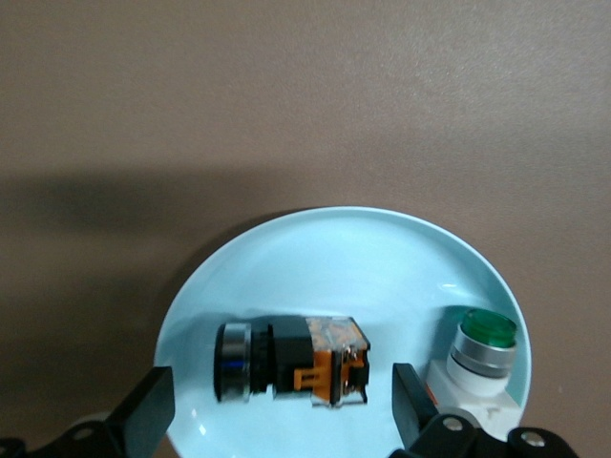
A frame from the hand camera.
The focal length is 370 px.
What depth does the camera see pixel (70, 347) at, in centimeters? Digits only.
19.4
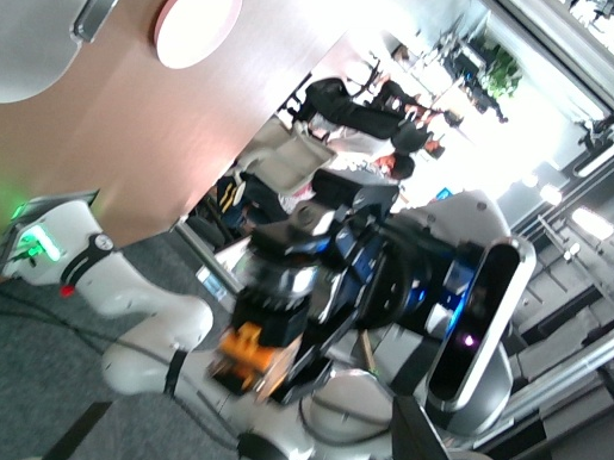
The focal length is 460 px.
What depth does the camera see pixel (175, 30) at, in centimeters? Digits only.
76.9
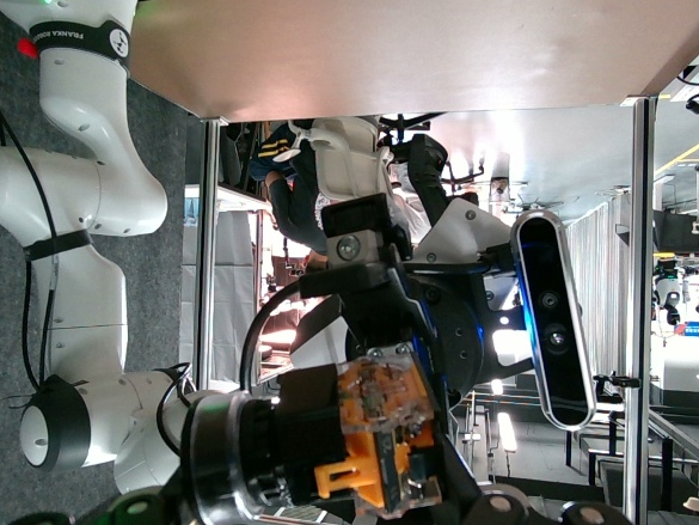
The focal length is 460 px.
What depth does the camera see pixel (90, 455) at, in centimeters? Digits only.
50.5
